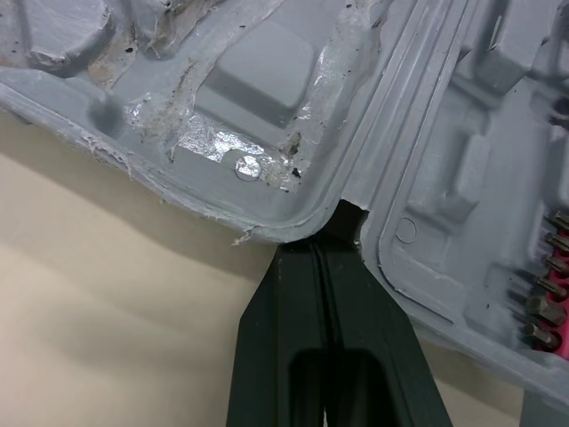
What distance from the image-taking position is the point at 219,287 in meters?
0.095

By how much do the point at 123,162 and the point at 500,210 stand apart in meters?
0.115

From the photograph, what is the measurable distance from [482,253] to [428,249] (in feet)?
0.069

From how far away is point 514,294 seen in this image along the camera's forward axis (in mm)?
108

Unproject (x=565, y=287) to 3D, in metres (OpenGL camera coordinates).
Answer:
(0.086, -0.023, -0.105)

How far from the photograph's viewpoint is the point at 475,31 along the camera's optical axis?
0.116 meters

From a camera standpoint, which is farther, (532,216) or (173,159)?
(532,216)

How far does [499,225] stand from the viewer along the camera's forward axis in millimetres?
114

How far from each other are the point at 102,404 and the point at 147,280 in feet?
0.098

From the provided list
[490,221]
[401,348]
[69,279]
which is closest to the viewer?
[401,348]

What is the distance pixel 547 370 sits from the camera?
0.090m

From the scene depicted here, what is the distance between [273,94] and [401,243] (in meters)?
0.056

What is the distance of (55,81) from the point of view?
7.8cm

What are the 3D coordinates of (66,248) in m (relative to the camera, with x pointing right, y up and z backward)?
(-0.055, -0.009, -0.089)

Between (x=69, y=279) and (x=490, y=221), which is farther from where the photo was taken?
(x=490, y=221)

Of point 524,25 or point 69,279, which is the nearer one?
point 69,279

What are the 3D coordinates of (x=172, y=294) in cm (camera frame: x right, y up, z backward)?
(-2.9, -2.1, -9.2)

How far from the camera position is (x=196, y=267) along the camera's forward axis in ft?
0.314

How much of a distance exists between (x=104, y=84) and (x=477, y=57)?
11.8 cm

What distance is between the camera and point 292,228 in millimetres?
79

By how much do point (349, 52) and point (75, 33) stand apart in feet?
0.248

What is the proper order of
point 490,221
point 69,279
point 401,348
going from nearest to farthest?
point 401,348 < point 69,279 < point 490,221

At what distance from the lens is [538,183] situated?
0.121 m
